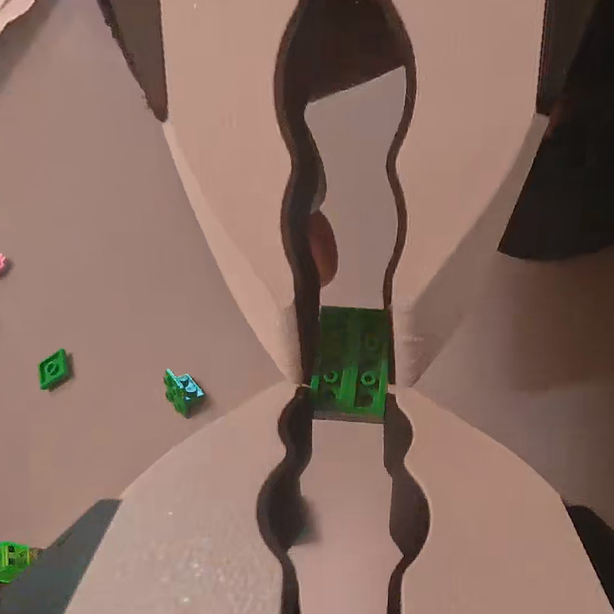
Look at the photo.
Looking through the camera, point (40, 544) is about 268 mm away.
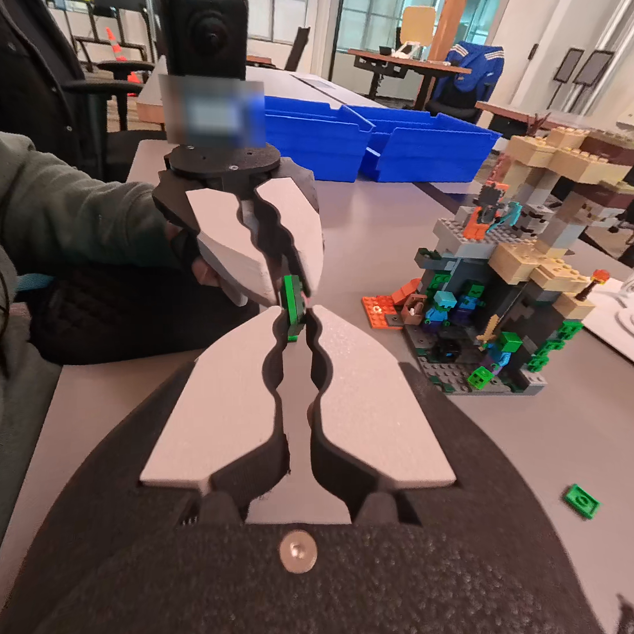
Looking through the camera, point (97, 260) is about 297 mm away.
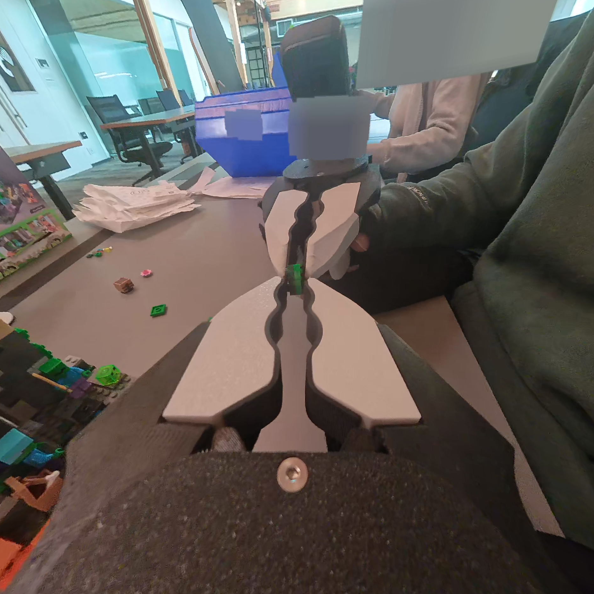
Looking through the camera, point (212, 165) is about 985 mm away.
